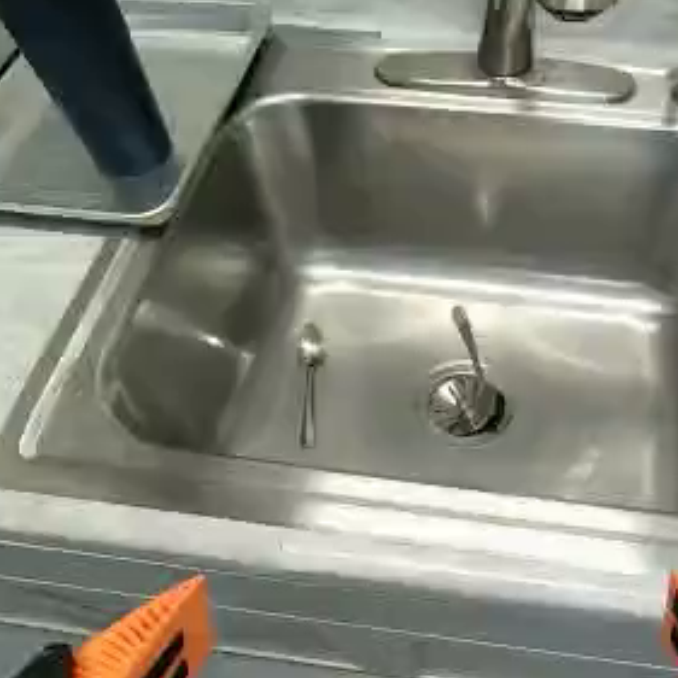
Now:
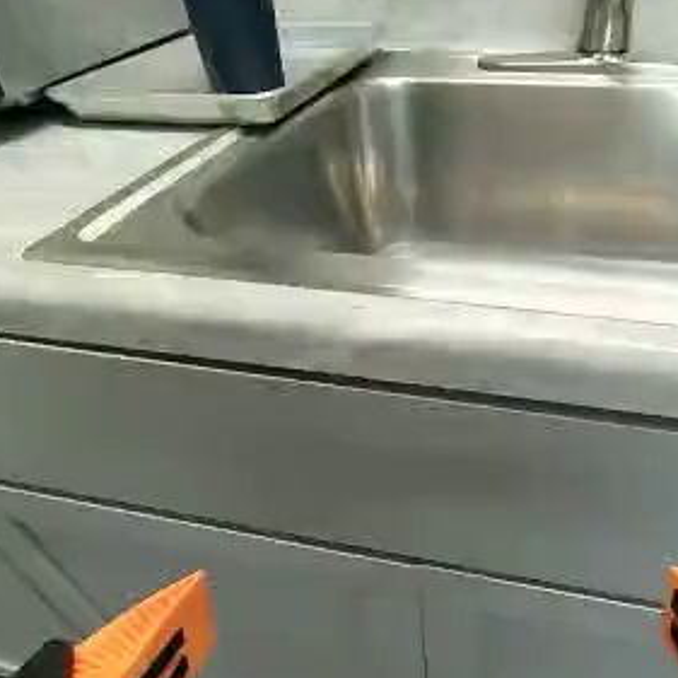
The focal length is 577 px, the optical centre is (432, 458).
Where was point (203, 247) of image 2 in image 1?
[138, 456]
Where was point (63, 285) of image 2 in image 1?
[27, 519]
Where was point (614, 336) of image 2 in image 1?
[474, 572]
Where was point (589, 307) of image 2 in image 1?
[458, 542]
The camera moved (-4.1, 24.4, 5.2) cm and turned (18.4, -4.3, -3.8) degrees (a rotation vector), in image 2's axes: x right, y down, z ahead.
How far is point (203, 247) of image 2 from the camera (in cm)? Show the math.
Same point in image 1: (138, 456)
Lens distortion: small
Without the rotation = (138, 456) rotated by (-18.4, 4.3, 3.8) degrees = (173, 625)
Shift in y = 625 - 247 = 378 px
Pixels from centre = 625 - 458 = 167 px
Depth = (focal length * move down - pixels from centre * move ahead) / shift = (577 * 24.4 - 167 * 5.2) / 378 = (14078.8 - 868.4) / 378 = 13210.4 / 378 = 34.9 cm
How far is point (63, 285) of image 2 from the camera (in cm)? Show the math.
Same point in image 1: (27, 519)
Lens distortion: small
Without the rotation = (27, 519) rotated by (-18.4, 4.3, 3.8) degrees = (50, 684)
Shift in y = 684 - 285 = 399 px
Pixels from centre = 684 - 458 = 226 px
Depth = (focal length * move down - pixels from centre * move ahead) / shift = (577 * 24.4 - 226 * 5.2) / 399 = (14078.8 - 1175.2) / 399 = 12903.6 / 399 = 32.3 cm
